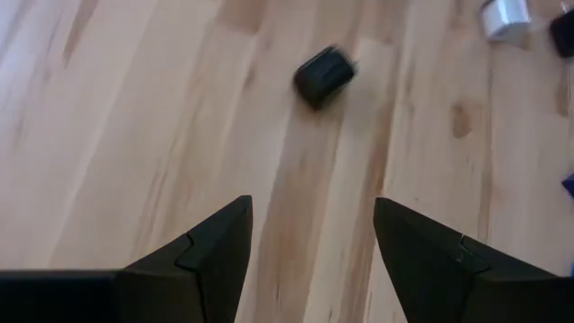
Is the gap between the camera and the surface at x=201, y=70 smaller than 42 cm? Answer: Yes
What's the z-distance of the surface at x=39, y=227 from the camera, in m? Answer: 0.197 m, roughly.
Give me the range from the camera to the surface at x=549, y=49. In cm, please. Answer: Its depth is about 30.7 cm.
